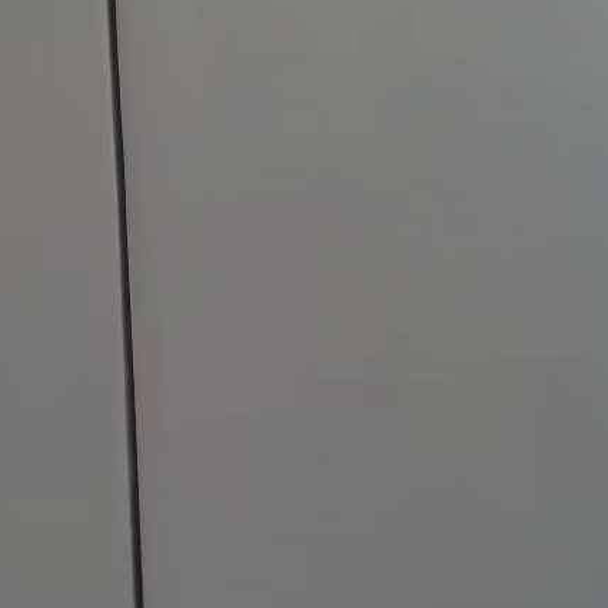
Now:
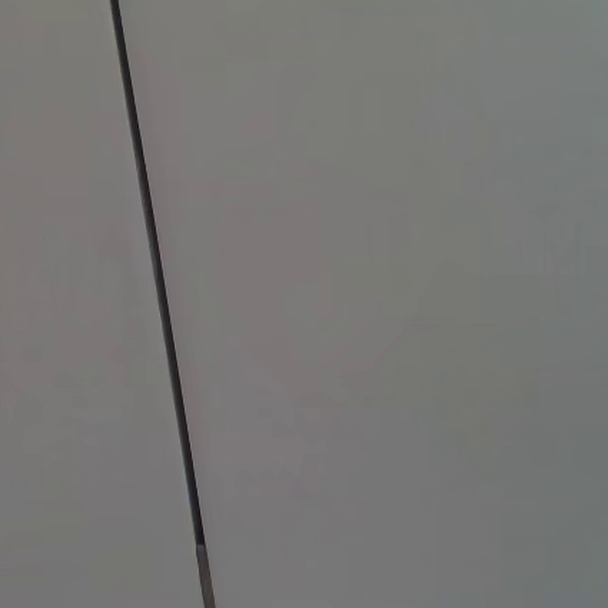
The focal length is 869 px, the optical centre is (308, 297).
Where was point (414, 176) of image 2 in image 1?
[399, 410]
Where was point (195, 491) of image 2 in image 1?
out of view
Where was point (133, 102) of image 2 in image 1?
[129, 314]
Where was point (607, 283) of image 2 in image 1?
[591, 539]
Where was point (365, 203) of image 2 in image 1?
[348, 433]
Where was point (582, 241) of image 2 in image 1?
[567, 491]
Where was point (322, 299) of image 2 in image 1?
[297, 530]
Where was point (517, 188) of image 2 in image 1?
[501, 430]
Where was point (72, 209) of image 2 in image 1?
[54, 416]
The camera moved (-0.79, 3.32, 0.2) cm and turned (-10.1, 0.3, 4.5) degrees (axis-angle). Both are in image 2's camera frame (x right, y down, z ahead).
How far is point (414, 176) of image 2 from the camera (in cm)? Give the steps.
Match in image 1: (399, 410)
Lens distortion: small
With the camera's turn undone = (399, 410) rotated by (10.1, -0.3, -4.5) degrees = (396, 249)
Shift in y = 249 - 176 = 73 px
Pixels from centre = 249 - 297 = -48 px
Depth = (focal length * move down - pixels from centre * move ahead) / shift = (869 * 3.32 - (-48) * 0.2) / 73 = (2885.08 - (-9.6)) / 73 = 2894.68 / 73 = 39.7 cm
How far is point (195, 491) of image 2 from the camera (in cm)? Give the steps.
Match in image 1: out of view, so can't triangulate
Depth by eye ≈ 39.2 cm
